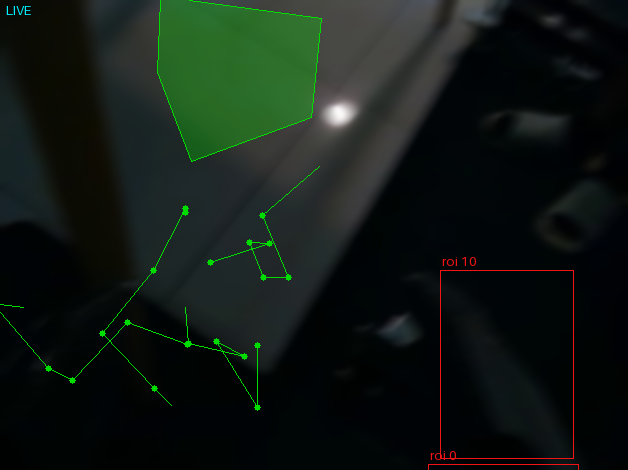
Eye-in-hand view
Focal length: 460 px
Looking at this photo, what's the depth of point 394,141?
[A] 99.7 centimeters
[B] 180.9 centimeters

[A] 99.7 centimeters

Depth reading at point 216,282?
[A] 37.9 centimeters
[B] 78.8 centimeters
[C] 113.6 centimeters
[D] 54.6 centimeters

[B] 78.8 centimeters

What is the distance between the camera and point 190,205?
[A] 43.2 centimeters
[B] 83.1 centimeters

[B] 83.1 centimeters

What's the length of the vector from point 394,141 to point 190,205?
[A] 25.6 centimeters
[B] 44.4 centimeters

[B] 44.4 centimeters

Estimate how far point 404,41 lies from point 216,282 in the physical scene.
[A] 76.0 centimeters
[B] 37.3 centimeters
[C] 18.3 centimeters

[A] 76.0 centimeters

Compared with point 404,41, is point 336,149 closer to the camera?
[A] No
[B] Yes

[B] Yes

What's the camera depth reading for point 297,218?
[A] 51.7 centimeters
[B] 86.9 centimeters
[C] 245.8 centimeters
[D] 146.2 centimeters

[B] 86.9 centimeters

